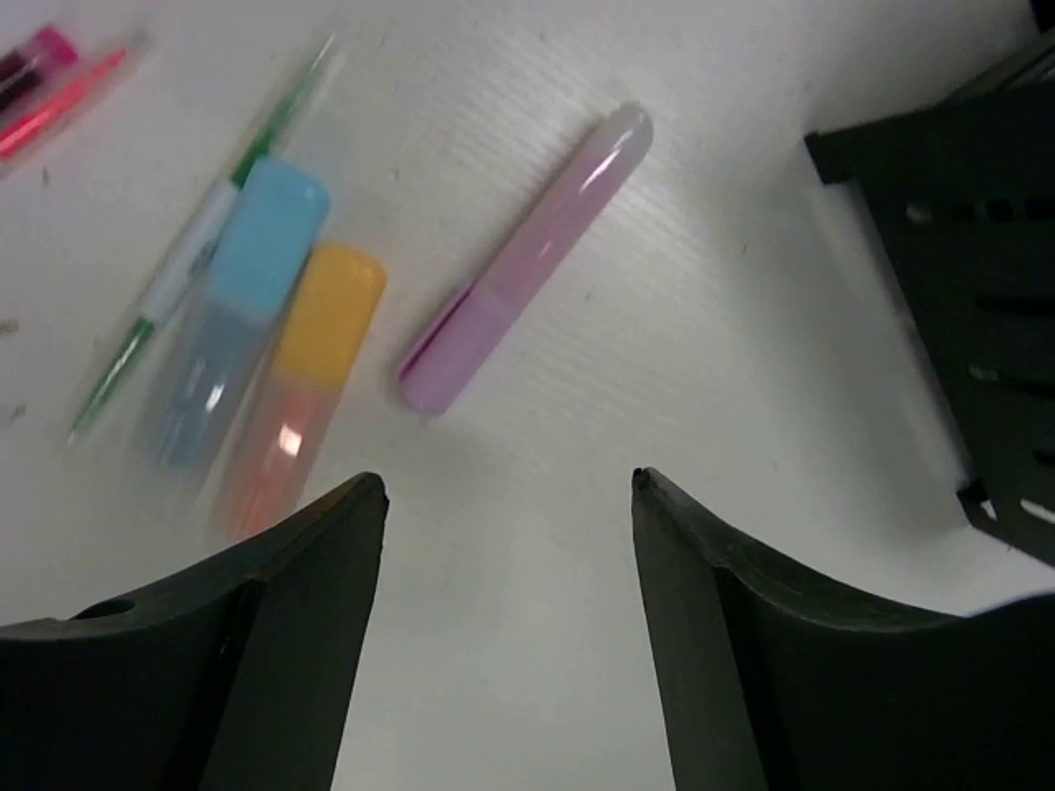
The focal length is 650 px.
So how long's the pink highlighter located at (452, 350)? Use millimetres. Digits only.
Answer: 123
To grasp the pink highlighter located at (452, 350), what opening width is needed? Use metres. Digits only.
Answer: 0.018
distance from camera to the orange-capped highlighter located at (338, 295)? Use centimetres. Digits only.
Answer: 19.6
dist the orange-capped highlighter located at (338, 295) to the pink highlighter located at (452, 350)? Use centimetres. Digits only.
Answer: 3.9
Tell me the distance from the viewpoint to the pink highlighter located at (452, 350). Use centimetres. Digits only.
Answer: 21.1
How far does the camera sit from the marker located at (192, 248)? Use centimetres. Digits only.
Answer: 19.2
